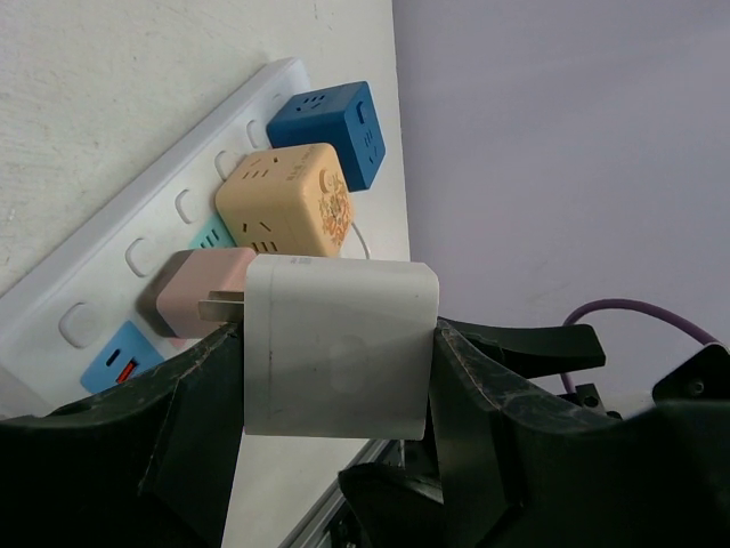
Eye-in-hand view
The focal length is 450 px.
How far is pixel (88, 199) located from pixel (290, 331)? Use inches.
5.9 in
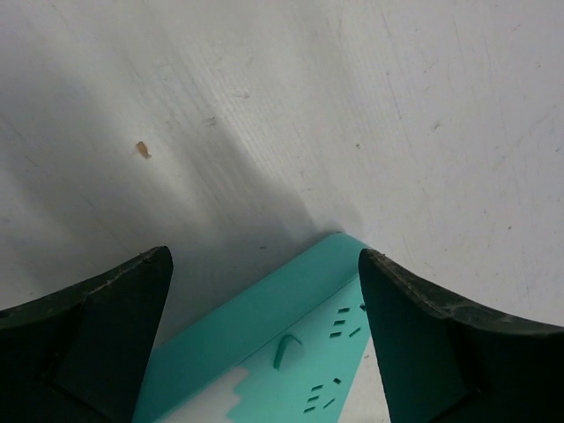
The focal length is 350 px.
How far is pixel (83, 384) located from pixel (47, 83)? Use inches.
3.9 in
